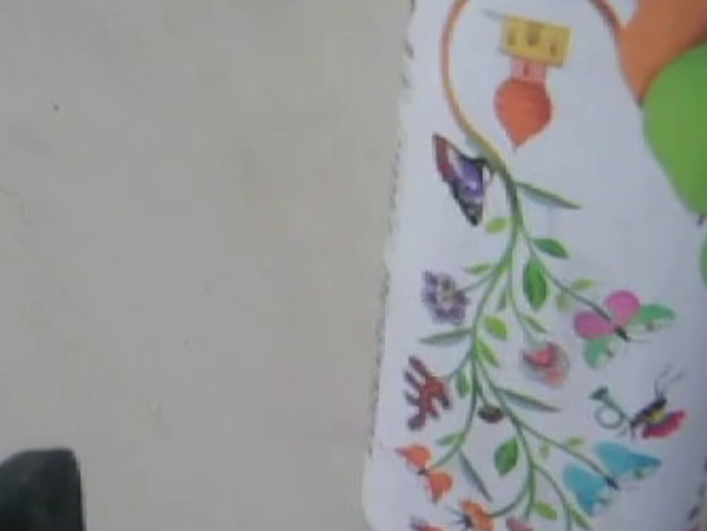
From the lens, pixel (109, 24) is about 0.237 meters away.
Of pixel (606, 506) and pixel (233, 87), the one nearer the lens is pixel (606, 506).
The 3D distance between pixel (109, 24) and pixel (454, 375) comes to 0.125 meters.
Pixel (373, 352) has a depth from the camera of 0.248 meters.
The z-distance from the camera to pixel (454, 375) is 0.162 meters.
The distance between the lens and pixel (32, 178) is 0.269 meters.
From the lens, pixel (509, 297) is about 0.151 meters away.
